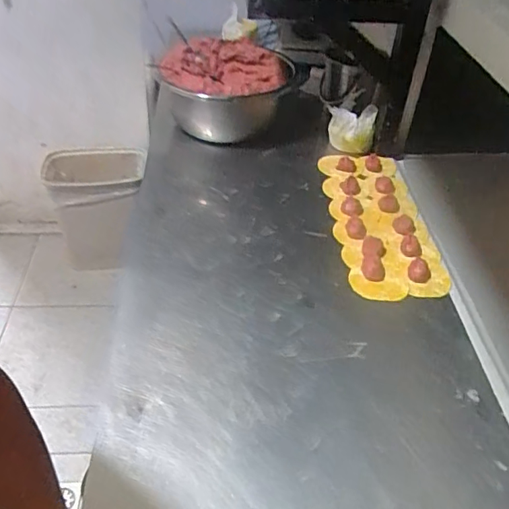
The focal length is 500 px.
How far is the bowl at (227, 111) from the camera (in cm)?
103.4
